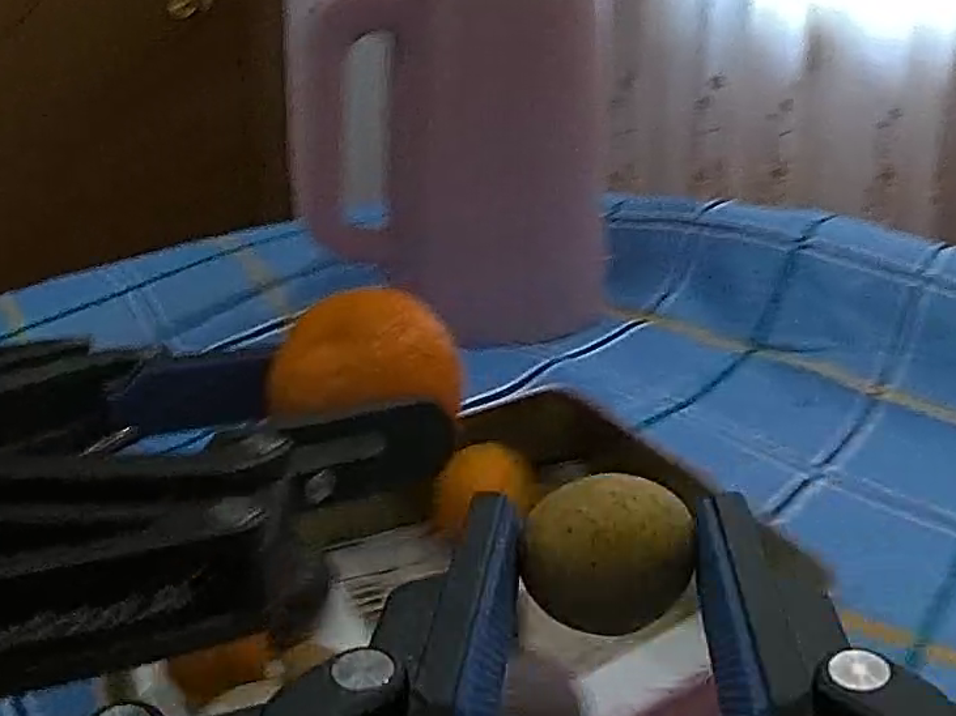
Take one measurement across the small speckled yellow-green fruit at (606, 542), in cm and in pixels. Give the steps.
Real size ≈ 2.5 cm
Edges: (606, 473), (606, 635)
Size in the image = 635 − 473 = 162 px
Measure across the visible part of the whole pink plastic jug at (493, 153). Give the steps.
Real size ≈ 17.1 cm
Edges: (299, 148), (605, 156)
Size in the image = √((605 − 299)² + (156 − 148)²) = 306 px
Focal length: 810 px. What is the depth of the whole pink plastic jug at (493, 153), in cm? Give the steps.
Depth = focal length × real size / size in the image = 810 × 17.1 / 306 = 45.3 cm
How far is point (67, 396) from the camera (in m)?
0.152
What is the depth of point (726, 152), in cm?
114.6
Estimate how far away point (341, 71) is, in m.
0.392
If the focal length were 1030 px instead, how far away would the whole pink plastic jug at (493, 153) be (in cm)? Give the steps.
Depth = focal length × real size / size in the image = 1030 × 17.1 / 306 = 57.6 cm
